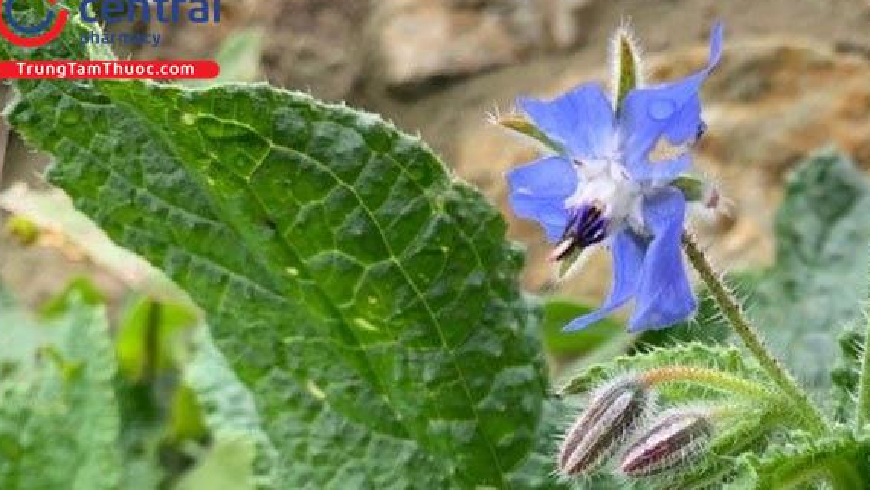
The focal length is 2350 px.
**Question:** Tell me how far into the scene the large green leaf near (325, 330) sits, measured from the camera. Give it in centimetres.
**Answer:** 19.3 cm

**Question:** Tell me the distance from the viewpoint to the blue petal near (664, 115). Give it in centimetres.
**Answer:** 16.5 cm

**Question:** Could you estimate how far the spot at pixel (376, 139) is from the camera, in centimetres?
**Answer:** 18.4 cm

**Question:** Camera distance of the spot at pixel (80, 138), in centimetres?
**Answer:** 18.6 cm

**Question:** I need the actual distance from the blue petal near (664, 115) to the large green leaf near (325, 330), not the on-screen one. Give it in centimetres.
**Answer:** 4.2 cm

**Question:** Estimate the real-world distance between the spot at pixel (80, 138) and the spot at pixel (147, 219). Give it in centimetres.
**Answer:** 0.8 cm

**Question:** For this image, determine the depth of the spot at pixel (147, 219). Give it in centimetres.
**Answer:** 19.0 cm

